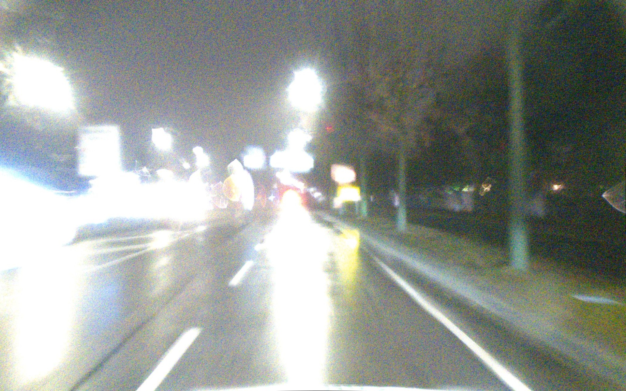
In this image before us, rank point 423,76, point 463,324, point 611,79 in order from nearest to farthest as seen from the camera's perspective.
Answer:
1. point 463,324
2. point 423,76
3. point 611,79

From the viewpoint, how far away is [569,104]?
79.8 ft

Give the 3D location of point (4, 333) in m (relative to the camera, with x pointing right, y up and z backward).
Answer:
(-3.48, -1.49, -5.83)

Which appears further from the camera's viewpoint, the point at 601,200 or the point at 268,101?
the point at 268,101

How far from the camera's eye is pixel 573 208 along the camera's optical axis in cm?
3069

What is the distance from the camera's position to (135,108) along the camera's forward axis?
2211 cm

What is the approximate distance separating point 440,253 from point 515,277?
341 cm

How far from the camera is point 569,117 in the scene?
23441 millimetres

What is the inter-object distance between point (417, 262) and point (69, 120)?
16.4 meters

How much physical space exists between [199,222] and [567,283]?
27.6m

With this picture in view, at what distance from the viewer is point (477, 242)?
1562 cm

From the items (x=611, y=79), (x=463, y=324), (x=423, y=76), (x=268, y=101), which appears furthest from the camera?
(x=268, y=101)

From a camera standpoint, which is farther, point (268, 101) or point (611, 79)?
point (268, 101)

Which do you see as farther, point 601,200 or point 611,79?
point 601,200

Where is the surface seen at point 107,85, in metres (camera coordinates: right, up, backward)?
(-8.66, 4.20, -21.65)

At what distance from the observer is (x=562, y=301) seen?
6861 millimetres

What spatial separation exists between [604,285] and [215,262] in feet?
25.1

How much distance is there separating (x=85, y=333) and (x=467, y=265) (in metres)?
7.14

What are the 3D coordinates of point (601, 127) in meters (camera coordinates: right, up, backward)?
(11.47, 2.51, -21.28)

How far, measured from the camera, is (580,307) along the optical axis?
652cm

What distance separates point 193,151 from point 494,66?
24671 millimetres

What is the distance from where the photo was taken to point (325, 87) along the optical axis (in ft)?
90.8

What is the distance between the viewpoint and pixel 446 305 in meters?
7.46
